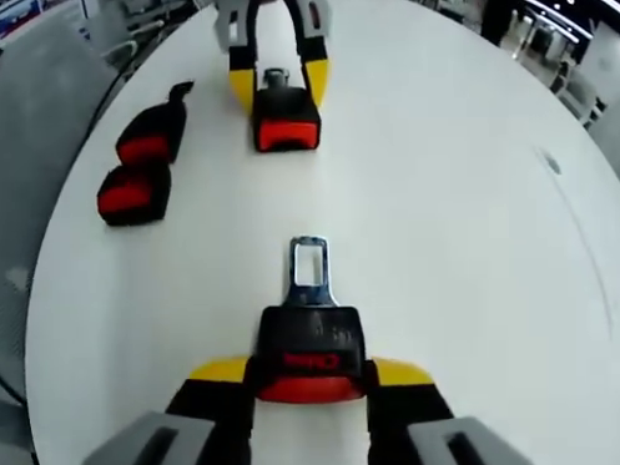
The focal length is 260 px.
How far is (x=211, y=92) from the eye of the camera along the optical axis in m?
0.250

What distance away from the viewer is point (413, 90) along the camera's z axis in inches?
11.15

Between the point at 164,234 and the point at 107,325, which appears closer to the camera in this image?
the point at 107,325

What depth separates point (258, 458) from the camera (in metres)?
0.096

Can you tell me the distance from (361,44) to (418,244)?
0.389m

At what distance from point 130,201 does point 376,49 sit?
16.89 inches

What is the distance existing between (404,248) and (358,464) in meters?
0.134

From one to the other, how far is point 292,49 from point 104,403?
17.90 inches

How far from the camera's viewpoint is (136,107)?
24.0 centimetres

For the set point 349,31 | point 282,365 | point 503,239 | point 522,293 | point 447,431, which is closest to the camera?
point 447,431

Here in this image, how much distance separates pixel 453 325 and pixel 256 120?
0.646 feet

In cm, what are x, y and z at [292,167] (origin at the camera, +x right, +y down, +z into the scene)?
(-1.3, -4.8, 19.2)

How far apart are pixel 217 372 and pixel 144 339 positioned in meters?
0.072

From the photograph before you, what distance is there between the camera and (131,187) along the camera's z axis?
0.140m

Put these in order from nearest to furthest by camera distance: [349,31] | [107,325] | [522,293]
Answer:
[107,325], [522,293], [349,31]

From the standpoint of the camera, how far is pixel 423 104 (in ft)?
0.874

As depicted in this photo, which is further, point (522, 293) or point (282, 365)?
point (522, 293)

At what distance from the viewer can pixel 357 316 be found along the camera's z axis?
12.4cm

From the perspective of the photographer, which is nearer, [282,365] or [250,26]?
[282,365]

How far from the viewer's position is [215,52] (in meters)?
0.321

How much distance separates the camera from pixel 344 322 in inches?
4.67

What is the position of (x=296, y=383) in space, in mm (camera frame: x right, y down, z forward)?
(-5, 63, 97)

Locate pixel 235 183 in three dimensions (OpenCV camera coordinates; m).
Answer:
(-0.053, -0.035, 0.181)
